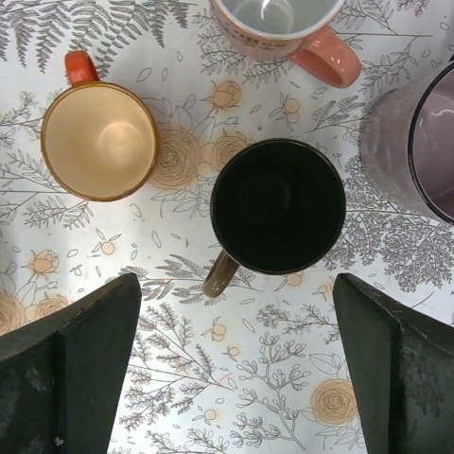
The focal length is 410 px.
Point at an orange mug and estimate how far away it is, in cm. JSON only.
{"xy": [99, 141], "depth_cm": 26.7}
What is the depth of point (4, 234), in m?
0.285
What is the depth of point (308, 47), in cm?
20.8
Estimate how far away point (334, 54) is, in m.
0.205
